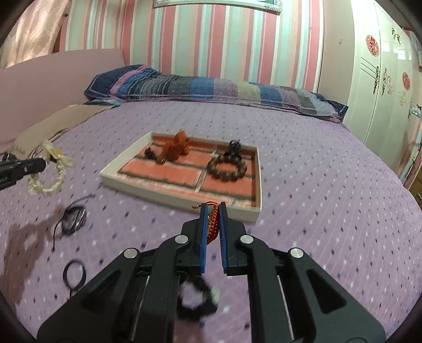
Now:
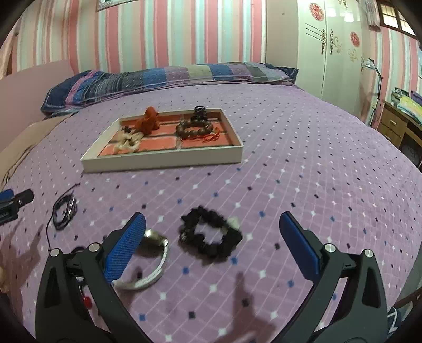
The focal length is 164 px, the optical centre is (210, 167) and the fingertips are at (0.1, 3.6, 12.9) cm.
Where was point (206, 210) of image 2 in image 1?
[196, 273]
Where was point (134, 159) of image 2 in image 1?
[148, 192]
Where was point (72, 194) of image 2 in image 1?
[84, 206]
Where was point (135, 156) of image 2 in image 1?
[149, 191]
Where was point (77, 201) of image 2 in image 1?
[87, 213]
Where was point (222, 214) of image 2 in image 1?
[208, 283]
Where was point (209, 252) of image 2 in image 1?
[181, 312]
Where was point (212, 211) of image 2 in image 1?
[200, 277]
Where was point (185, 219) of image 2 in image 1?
[176, 273]
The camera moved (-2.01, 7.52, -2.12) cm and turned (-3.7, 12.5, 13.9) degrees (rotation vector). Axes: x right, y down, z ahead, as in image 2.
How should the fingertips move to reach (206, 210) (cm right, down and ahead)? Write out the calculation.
Same point in image 1: (196, 273)
Lens distortion: too large to triangulate
Depth by eye ≈ 19.2 cm
Right of the camera ≈ -0.5 cm
Down from the camera ≈ 5.2 cm
Offset = (right, down, depth) − fingertips = (-0.5, 5.2, 19.2) − (0.1, 3.6, 12.9) = (-0.6, 1.6, 6.3) cm
Between the fingers? no
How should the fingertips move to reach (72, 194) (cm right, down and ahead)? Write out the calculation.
Same point in image 1: (84, 206)
Lens distortion: too large to triangulate
Depth by eye ≈ 21.0 cm
Right of the camera ≈ -24.6 cm
Down from the camera ≈ 4.8 cm
Offset = (right, down, depth) − fingertips = (-24.6, 4.8, 21.0) − (0.1, 3.6, 12.9) = (-24.7, 1.2, 8.1) cm
Between the fingers? no
